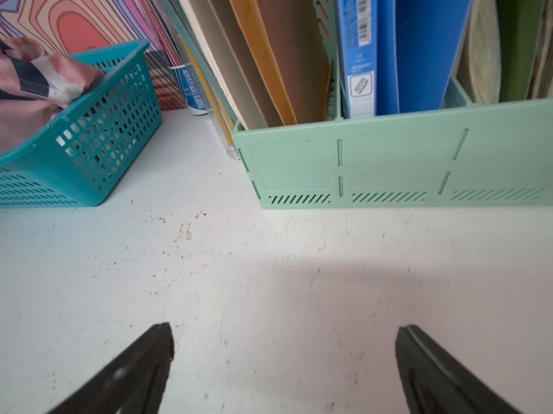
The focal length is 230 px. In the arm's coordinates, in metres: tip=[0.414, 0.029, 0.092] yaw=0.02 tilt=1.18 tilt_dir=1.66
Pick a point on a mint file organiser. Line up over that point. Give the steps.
Mint file organiser: at (434, 161)
Going straight down, the gripper lands at: (311, 370)
Offset right in the image ≈ 0.103 m
Offset up in the image ≈ 0.115 m
Image right, in the arm's axes = (cos(yaw), sin(yaw)) = (cos(0.02), sin(0.02)) = (1.000, 0.020)
Image up, in the arm's axes = (-sin(yaw), cos(yaw)) = (-0.020, 1.000)
Move = offset right × image right + offset up × image up = 0.103 × (1.000, 0.020) + 0.115 × (-0.020, 1.000) = (0.101, 0.117) m
Target = tip + move = (0.414, 0.029) + (0.101, 0.117) = (0.515, 0.146) m
Length of the move = √(0.101² + 0.117²) = 0.155 m
Lined up to begin with (within 0.02 m)? 0.155 ≥ 0.02, so no
